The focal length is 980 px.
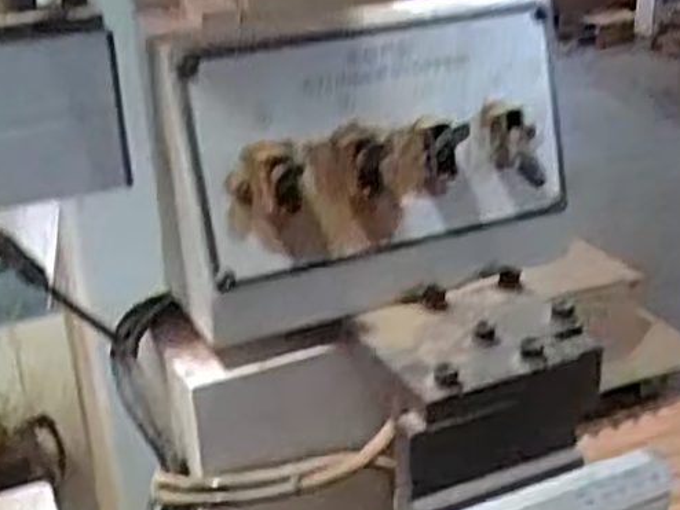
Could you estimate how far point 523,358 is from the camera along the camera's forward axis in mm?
489

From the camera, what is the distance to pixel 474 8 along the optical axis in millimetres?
538

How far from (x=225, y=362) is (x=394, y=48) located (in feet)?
0.616

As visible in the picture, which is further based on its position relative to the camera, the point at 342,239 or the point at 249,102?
the point at 342,239

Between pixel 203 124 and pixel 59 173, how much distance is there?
0.075 m

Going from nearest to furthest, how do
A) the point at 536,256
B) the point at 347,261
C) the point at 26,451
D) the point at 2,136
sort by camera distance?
the point at 2,136
the point at 347,261
the point at 536,256
the point at 26,451

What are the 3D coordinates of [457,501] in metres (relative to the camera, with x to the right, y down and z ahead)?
(0.059, 0.123, 0.486)

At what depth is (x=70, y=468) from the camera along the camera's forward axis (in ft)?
5.587

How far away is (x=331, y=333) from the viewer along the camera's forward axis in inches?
21.52

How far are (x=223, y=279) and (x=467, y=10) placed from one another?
19.7 centimetres

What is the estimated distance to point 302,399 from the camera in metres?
0.552

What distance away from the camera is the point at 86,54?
46.8cm

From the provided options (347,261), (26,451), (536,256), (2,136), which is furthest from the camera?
(26,451)

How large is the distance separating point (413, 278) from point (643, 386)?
204.1 cm

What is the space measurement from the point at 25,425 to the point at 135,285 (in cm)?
57.7

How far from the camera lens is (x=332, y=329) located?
545mm

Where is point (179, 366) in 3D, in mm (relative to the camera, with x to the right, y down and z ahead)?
(-86, 60, 527)

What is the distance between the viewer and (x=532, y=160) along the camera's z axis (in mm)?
560

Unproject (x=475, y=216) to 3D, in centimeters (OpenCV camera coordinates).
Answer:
(7.6, -2.1, 55.3)

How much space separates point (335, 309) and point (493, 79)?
15.6 cm

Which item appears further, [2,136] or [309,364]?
[309,364]

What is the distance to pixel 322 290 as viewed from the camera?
0.529 metres

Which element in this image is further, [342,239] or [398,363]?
[342,239]
